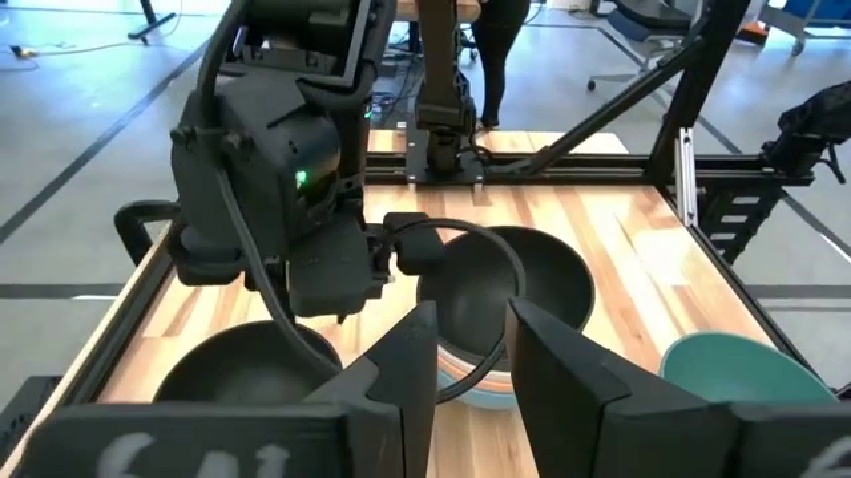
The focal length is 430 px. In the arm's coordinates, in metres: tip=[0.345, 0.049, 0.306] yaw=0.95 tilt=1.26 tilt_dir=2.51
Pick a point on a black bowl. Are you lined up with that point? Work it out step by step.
Black bowl: at (241, 369)
Spot straight below the gripper: below the image
Error right in the image ~ -0.179 m
Error up in the image ~ 0.166 m
Image right, in the arm's axes = (cos(yaw), sin(yaw)) = (cos(0.95), sin(0.95)) = (0.582, 0.813)
Image up, in the arm's axes = (-sin(yaw), cos(yaw)) = (-0.813, 0.582)
Move = error right * image right + error up * image up = -0.179 * (0.582, 0.813) + 0.166 * (-0.813, 0.582) = (-0.239, -0.049) m
New position = tip + move = (0.345, 0.049) + (-0.239, -0.049) = (0.106, 0.000) m
Length of the move = sqrt((-0.239)**2 + (-0.049)**2) = 0.244 m
Lined up (within 0.02 m)? 0.244 >= 0.02, so no
